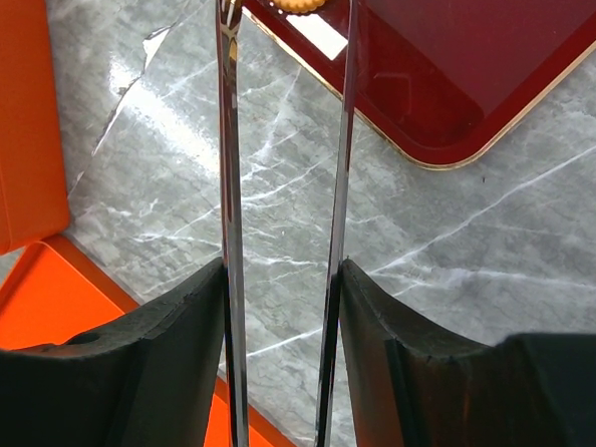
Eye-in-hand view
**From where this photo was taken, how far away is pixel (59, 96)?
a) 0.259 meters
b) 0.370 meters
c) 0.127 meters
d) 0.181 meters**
a) 0.259 meters

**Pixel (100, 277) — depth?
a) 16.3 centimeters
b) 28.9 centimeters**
b) 28.9 centimeters

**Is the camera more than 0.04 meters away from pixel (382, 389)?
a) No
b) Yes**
b) Yes

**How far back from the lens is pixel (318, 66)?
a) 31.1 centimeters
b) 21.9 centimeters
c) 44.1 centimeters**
b) 21.9 centimeters

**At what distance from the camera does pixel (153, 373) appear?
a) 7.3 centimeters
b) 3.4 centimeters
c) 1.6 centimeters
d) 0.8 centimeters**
a) 7.3 centimeters

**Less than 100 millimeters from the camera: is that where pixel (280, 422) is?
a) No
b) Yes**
a) No

